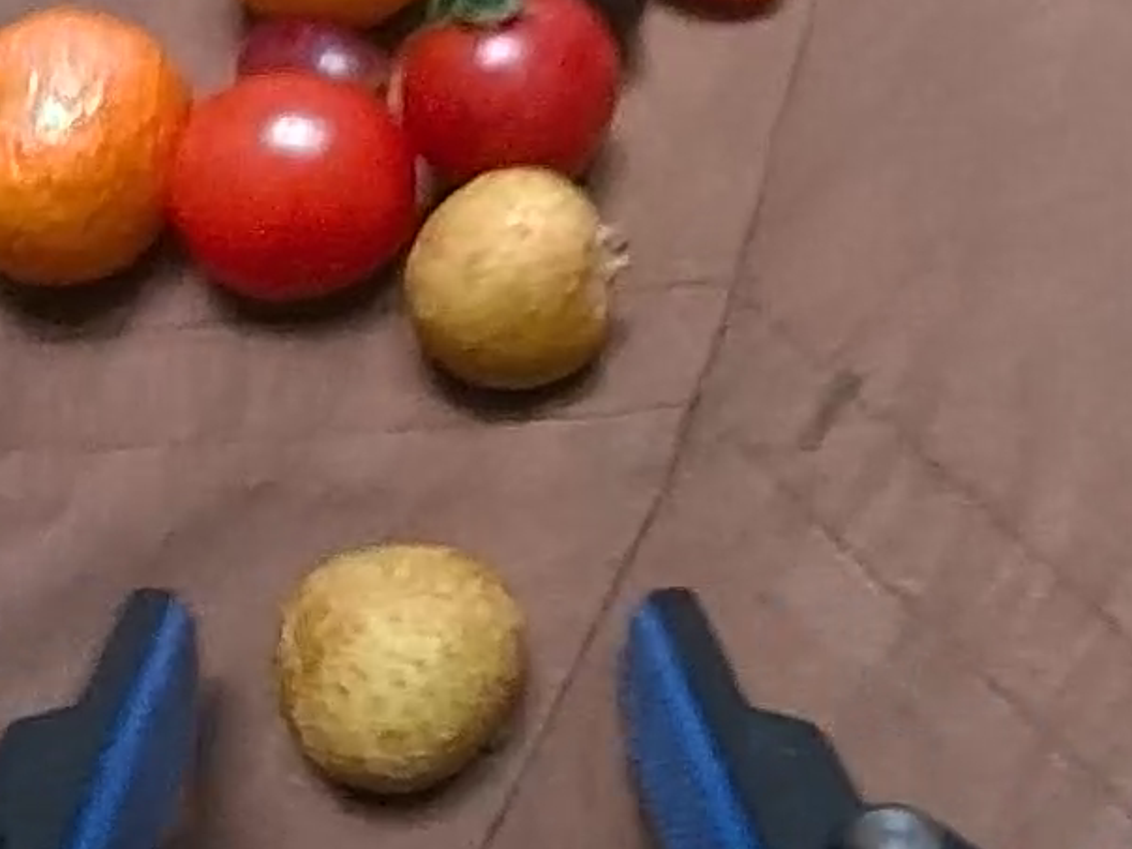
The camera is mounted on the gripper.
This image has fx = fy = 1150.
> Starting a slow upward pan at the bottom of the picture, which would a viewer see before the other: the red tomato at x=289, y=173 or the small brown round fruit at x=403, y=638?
the small brown round fruit
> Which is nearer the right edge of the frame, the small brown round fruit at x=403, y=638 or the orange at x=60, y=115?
the small brown round fruit
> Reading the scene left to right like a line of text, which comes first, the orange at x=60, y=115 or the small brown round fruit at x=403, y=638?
the orange
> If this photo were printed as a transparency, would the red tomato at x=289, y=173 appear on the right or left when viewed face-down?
right
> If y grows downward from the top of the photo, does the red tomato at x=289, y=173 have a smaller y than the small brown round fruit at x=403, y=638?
yes
